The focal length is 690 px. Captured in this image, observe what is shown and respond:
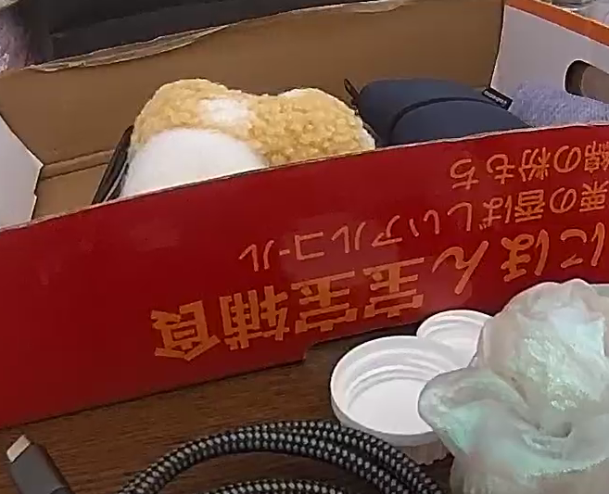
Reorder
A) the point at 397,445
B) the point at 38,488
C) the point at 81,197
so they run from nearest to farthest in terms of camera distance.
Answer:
the point at 38,488, the point at 397,445, the point at 81,197

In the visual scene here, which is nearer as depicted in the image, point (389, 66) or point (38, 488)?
point (38, 488)

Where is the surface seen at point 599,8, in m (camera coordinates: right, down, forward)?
(0.248, -0.212, 0.529)

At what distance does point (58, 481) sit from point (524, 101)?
12.54 inches

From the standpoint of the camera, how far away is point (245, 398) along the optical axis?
210 millimetres

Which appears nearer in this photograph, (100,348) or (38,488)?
(38,488)

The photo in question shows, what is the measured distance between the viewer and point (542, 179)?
0.206 m

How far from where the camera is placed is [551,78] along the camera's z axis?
374 mm

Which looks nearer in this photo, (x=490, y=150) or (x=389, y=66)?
(x=490, y=150)

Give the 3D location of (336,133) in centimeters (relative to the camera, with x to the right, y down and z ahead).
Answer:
(1.3, -4.7, 28.1)

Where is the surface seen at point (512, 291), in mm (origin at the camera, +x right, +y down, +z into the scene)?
(71, 13, 228)

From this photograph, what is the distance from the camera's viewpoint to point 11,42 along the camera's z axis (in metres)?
0.528

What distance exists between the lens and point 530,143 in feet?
0.652

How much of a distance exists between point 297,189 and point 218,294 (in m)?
0.039

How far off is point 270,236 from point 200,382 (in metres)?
0.056

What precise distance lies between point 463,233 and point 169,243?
8.8 cm

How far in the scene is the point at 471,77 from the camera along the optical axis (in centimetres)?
43.1

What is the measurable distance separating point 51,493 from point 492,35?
382mm

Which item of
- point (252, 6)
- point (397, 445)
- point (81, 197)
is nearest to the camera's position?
point (397, 445)

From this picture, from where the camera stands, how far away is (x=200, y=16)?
1.710ft

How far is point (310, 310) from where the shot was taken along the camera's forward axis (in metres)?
0.211

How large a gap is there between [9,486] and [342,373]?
0.350ft

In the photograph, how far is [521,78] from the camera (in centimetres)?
40.4
